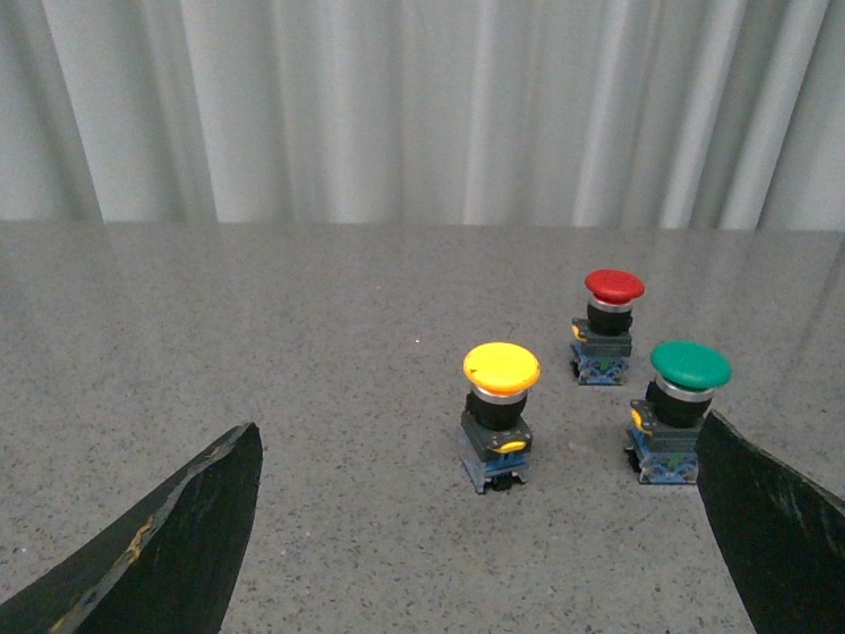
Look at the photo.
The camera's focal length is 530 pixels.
Question: The red button at (606, 325) and the yellow button at (499, 420): which one is farther from the gripper's fingertips?
Answer: the red button

Question: Gripper fingertips to the green button at (677, 410), straight line: more than 6 inches? Yes or no?
Answer: yes

